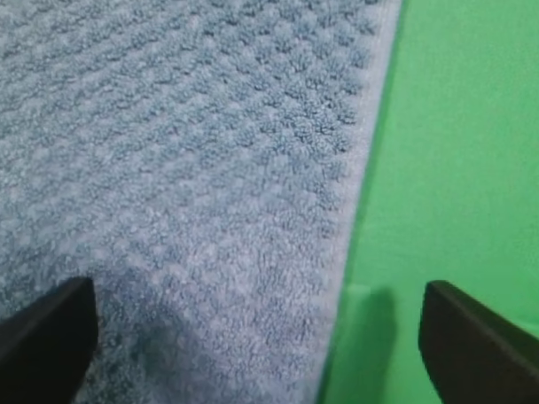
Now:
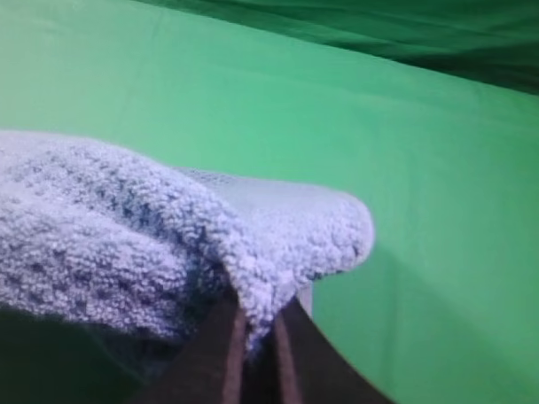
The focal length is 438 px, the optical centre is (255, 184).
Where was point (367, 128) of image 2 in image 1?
out of view
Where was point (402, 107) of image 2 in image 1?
out of view
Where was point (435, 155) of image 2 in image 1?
out of view
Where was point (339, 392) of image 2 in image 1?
on the gripper
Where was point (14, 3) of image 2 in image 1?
out of view
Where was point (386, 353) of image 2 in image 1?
out of view
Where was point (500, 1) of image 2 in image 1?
out of view
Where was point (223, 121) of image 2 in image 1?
out of view
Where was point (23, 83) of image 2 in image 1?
out of view
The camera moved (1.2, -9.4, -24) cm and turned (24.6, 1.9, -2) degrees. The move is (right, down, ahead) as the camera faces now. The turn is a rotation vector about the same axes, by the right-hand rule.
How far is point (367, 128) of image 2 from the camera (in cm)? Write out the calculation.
Same point in image 1: out of view, so can't triangulate
Depth ≈ 44.7 cm
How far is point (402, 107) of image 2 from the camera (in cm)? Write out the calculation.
Same point in image 1: out of view, so can't triangulate
Depth ≈ 45.6 cm
